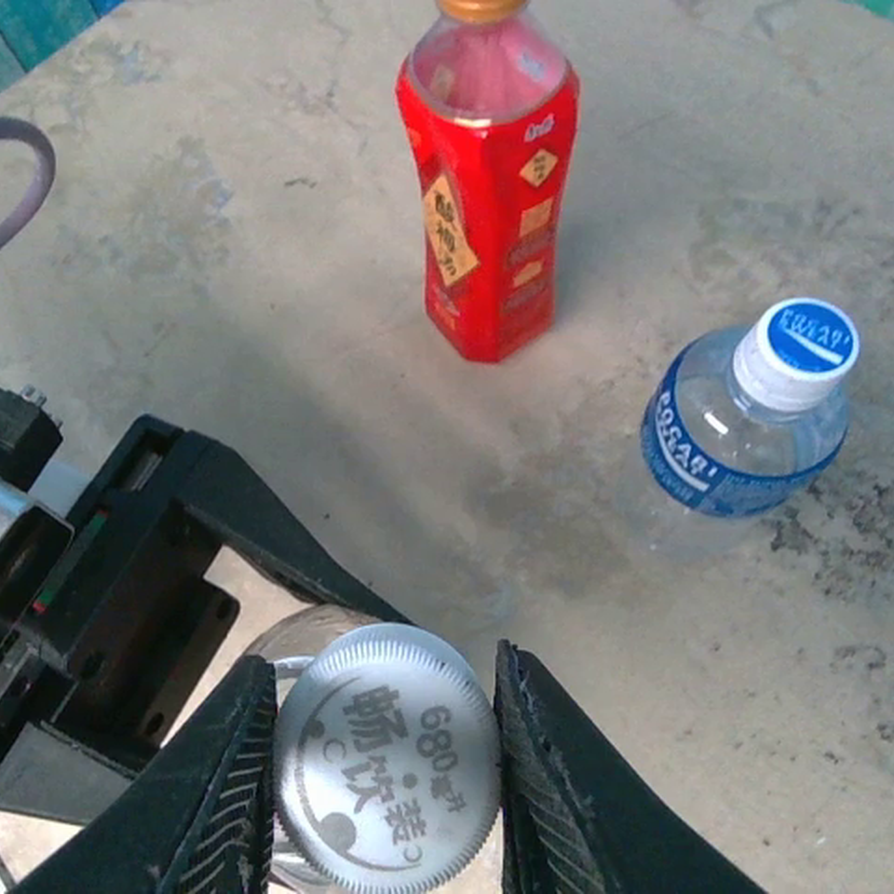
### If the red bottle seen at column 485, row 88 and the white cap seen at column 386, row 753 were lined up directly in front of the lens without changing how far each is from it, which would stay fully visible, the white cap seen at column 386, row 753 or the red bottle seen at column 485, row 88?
the white cap

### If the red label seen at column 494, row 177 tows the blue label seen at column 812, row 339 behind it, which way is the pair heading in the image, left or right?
left

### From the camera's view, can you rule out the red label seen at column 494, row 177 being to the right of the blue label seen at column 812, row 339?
yes

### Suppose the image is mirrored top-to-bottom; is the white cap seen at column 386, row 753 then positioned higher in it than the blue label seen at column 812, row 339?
yes

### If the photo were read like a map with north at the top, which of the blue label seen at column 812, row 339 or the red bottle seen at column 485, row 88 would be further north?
the red bottle

